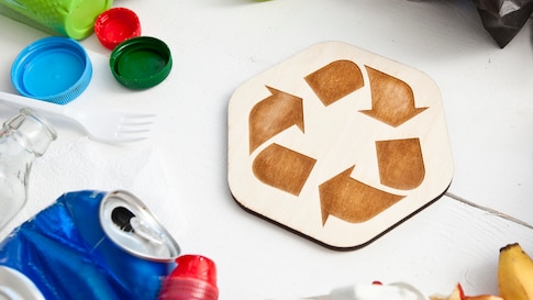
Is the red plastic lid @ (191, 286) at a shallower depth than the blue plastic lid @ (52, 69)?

yes

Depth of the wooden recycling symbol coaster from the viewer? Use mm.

The wooden recycling symbol coaster lies at roughly 723 mm from the camera.

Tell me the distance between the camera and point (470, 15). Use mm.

Measured from the camera, point (470, 15) is 798 mm away.

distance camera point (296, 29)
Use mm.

The depth of point (296, 29) is 784 mm.

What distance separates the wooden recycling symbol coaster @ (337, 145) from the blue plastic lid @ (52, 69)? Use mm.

A string stretched from the wooden recycling symbol coaster @ (337, 145) to the blue plastic lid @ (52, 69) would measure 206 mm.

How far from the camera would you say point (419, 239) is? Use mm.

As far as I can tell, point (419, 239) is 689 mm from the camera.

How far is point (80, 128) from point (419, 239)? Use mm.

Point (80, 128) and point (419, 239) are 236 mm apart.

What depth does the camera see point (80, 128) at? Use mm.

Point (80, 128) is at a depth of 720 mm.

